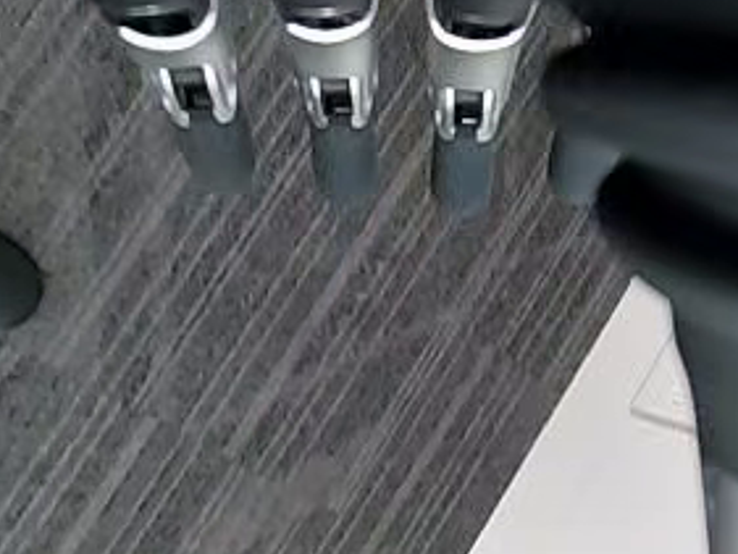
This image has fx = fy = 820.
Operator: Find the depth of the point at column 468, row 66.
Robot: The camera is 152 millimetres from the point at column 468, row 66.
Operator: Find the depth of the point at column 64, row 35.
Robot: The camera is 595 millimetres from the point at column 64, row 35.
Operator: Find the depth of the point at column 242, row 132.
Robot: The camera is 168 millimetres from the point at column 242, row 132.
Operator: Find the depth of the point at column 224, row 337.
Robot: The camera is 645 millimetres from the point at column 224, row 337.
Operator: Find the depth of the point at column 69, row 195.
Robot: The camera is 603 millimetres from the point at column 69, row 195.
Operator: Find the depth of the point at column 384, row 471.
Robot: The camera is 700 millimetres from the point at column 384, row 471.
